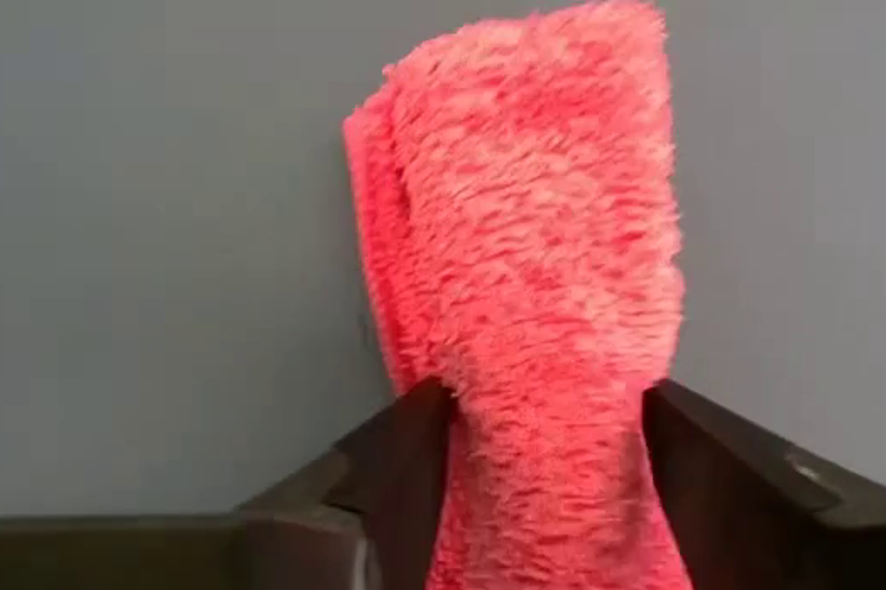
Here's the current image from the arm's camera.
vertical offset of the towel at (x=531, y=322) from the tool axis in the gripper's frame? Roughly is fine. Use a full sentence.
Viewed through the wrist-mounted camera, the towel is displaced vertically from the gripper's boresight by 0.02m up.

